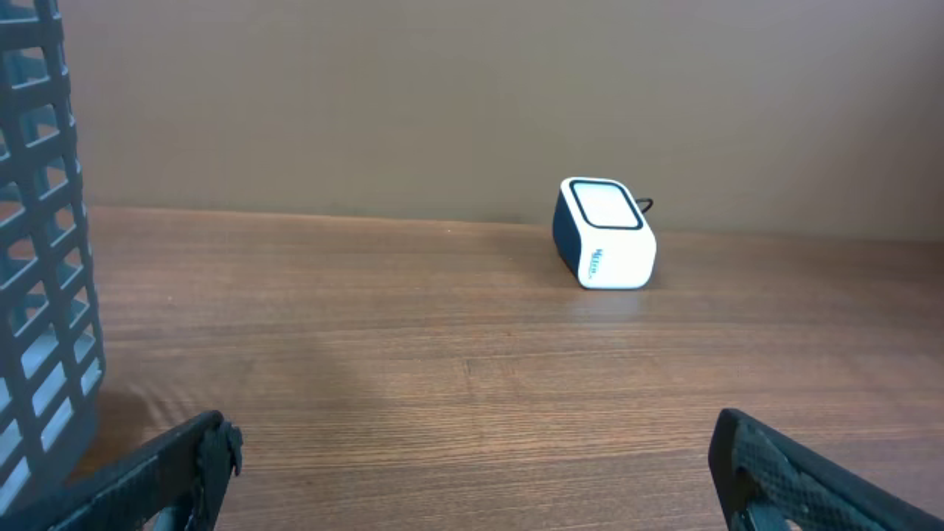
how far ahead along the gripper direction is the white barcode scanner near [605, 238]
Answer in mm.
398
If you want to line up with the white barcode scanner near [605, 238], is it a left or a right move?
right
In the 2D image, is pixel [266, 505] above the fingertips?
no
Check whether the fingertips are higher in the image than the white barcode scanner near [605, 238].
no
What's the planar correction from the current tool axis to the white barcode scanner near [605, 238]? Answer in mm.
right by 140; down by 124
